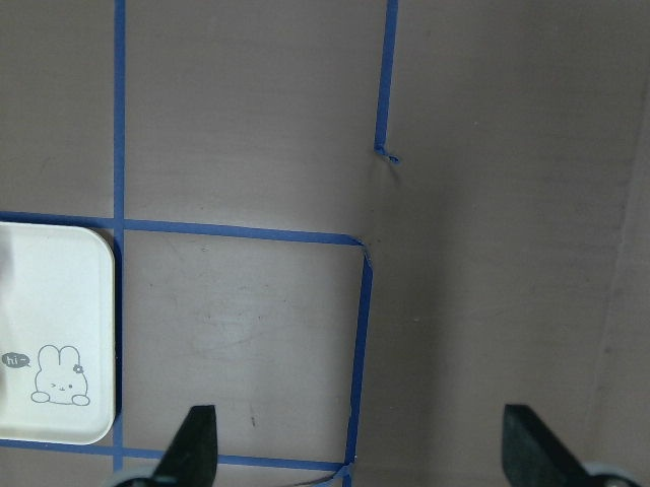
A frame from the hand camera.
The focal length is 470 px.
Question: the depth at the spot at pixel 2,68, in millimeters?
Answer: about 426 millimeters

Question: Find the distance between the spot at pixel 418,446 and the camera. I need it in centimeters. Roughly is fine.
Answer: about 49 centimeters

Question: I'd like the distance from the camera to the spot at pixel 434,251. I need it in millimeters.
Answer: about 452 millimeters

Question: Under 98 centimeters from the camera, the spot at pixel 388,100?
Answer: yep

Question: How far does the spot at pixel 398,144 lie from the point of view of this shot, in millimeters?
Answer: about 435 millimeters

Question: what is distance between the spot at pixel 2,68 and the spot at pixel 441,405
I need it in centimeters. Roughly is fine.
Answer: about 53 centimeters

